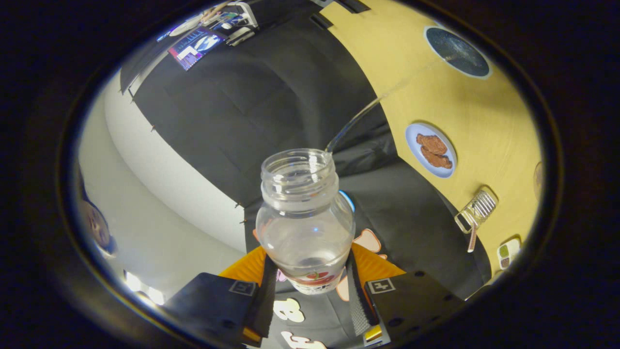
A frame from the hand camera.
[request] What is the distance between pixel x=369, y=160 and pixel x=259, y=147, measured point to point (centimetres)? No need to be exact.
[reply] 81
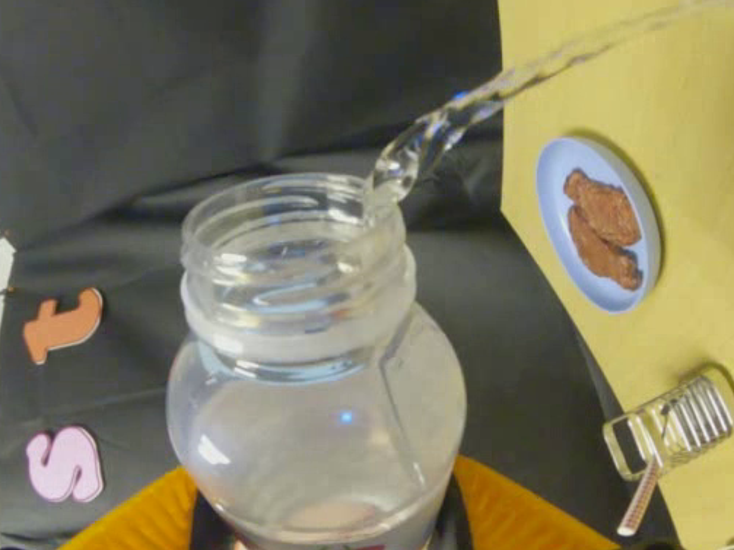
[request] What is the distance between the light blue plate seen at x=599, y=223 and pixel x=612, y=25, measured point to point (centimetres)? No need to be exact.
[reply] 21
